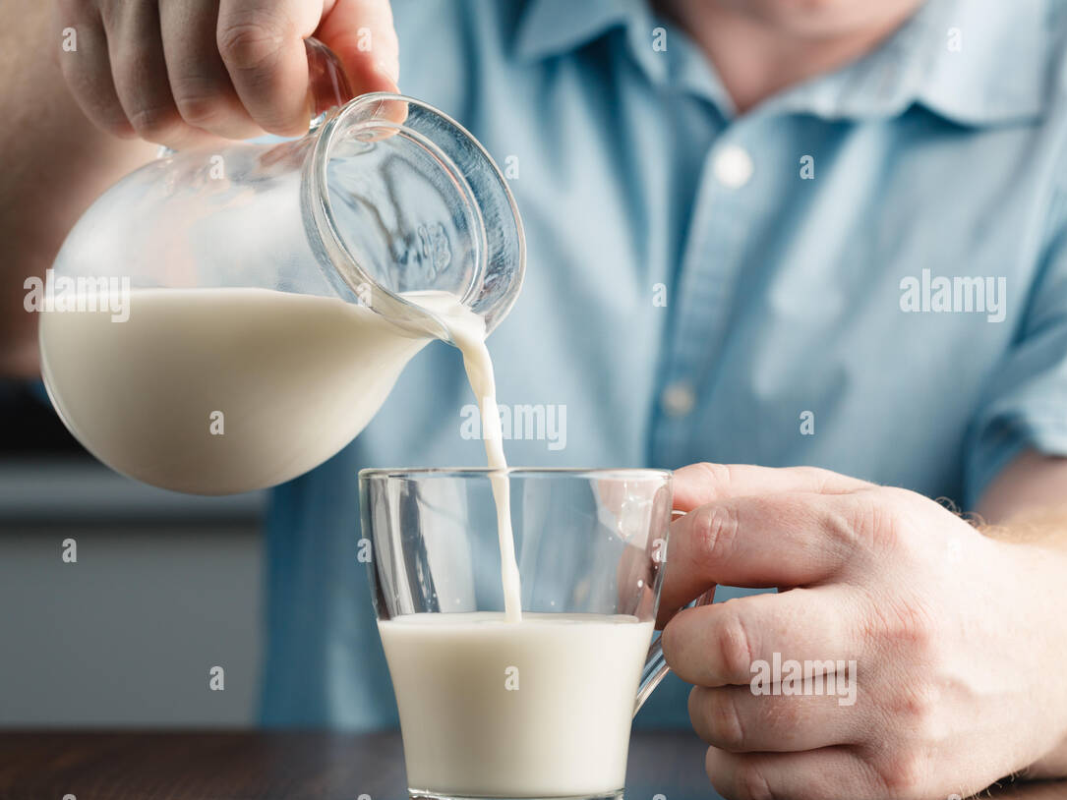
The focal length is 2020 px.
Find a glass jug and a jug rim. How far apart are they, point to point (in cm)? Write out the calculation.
Glass jug: at (271, 289), depth ≈ 58.8 cm
Jug rim: at (339, 246), depth ≈ 55.7 cm
Gap across the image ≈ 2.4 cm
Depth gap = 58.8 − 55.7 = 3.1 cm
Total distance = √(gap across the image² + depth gap²) = √(2.4² + 3.1²) = 3.9 cm
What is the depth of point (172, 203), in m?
0.599
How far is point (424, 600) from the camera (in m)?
0.572
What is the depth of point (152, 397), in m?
0.600
